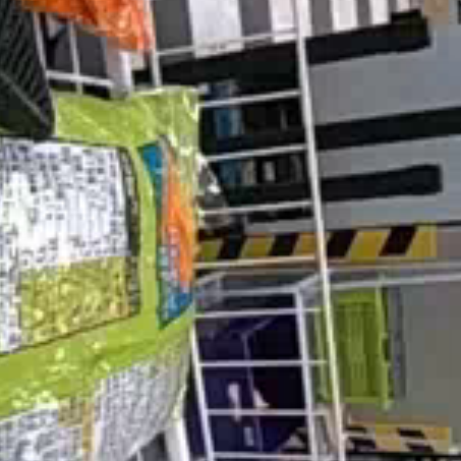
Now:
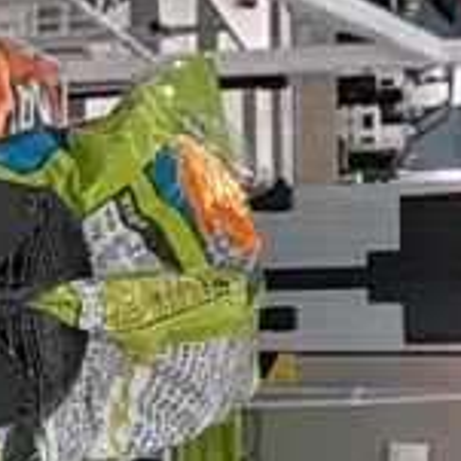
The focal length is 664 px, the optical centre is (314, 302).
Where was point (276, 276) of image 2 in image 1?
[419, 121]
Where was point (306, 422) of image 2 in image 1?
[452, 301]
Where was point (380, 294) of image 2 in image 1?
out of view
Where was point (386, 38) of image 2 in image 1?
out of view
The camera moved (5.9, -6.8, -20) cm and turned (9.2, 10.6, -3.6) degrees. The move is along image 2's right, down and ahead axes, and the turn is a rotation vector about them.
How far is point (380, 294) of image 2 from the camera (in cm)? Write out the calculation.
Match in image 1: out of view, so can't triangulate
Depth by eye ≈ 140.7 cm
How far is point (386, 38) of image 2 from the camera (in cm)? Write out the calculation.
Match in image 1: out of view, so can't triangulate
Depth by eye ≈ 40.6 cm
